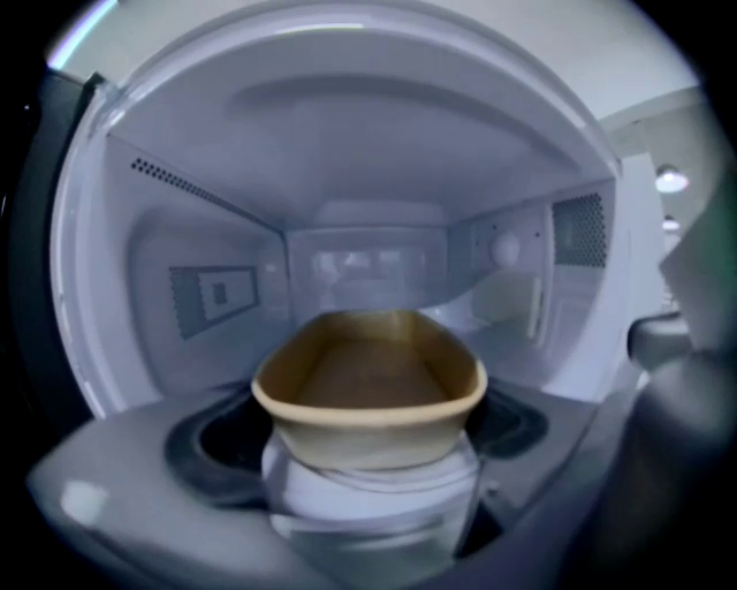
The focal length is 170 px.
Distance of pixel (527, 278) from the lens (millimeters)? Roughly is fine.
Approx. 140 mm.

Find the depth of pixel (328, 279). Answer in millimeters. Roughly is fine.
Approx. 292 mm.

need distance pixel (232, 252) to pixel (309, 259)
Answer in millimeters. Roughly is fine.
Approx. 135 mm.

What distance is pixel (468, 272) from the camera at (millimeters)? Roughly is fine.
Approx. 241 mm.

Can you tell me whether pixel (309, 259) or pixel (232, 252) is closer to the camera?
Pixel (232, 252).

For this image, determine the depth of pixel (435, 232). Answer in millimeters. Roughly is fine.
Approx. 292 mm.

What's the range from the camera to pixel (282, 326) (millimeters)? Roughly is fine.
Approx. 257 mm.

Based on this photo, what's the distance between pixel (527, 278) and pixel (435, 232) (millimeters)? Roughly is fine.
Approx. 185 mm.

